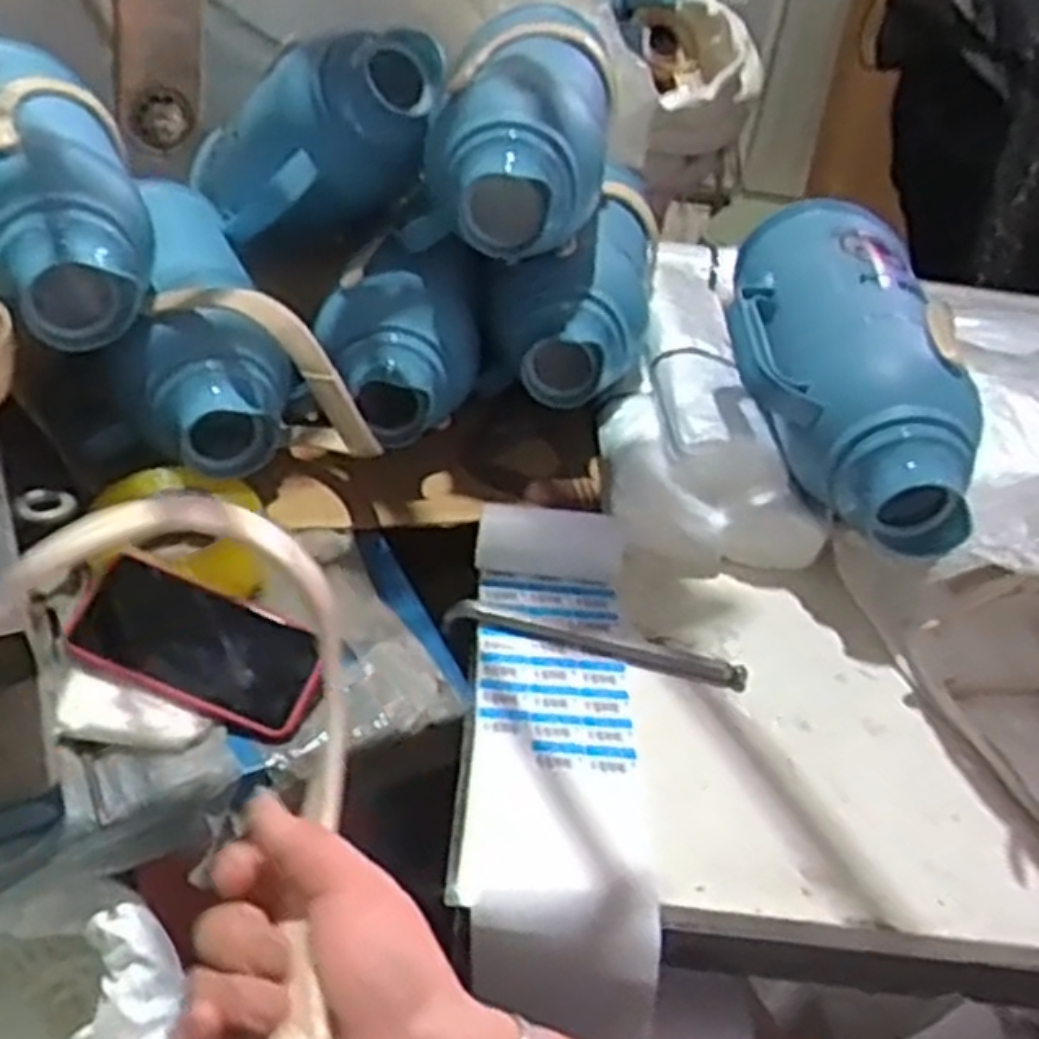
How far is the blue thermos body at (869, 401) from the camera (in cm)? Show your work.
Endpoints: (776, 212), (944, 555)
Actual size ~ 31.6 cm
Apparent size = sqrt((944 - 776)**2 + (555 - 212)**2) = 382 px
Focal length ~ 1060 px
Depth = focal length * actual size / apparent size = 1060 * 31.6 / 382 = 87.7 cm
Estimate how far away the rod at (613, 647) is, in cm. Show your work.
Endpoints: (448, 613), (746, 676)
Actual size ~ 22.9 cm
Apparent size = sqrt((746 - 448)**2 + (676 - 613)**2) = 305 px
Depth = focal length * actual size / apparent size = 1060 * 22.9 / 305 = 79.6 cm
